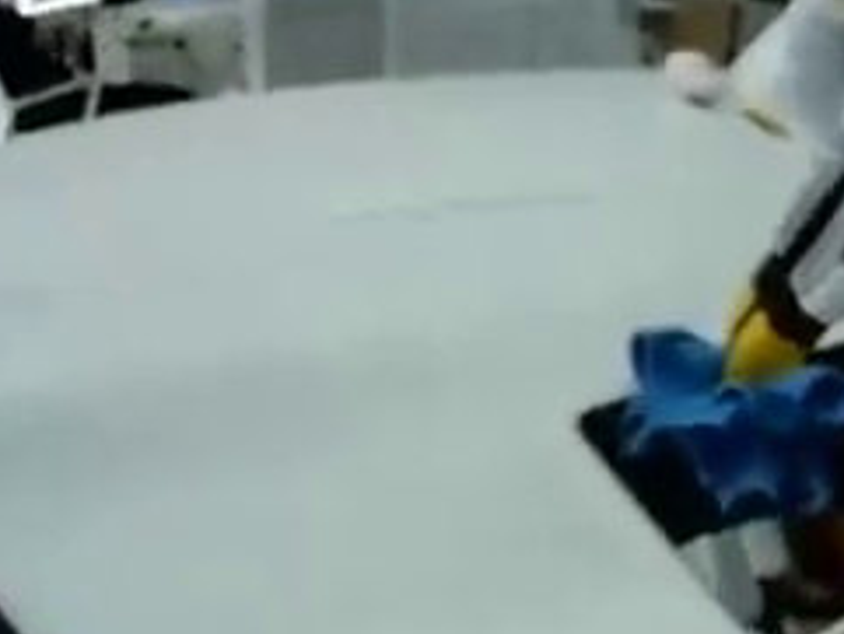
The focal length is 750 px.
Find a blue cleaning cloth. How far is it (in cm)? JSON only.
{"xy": [758, 446], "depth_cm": 31.6}
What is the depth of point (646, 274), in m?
0.509
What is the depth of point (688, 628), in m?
0.253
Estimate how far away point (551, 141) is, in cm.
80.2
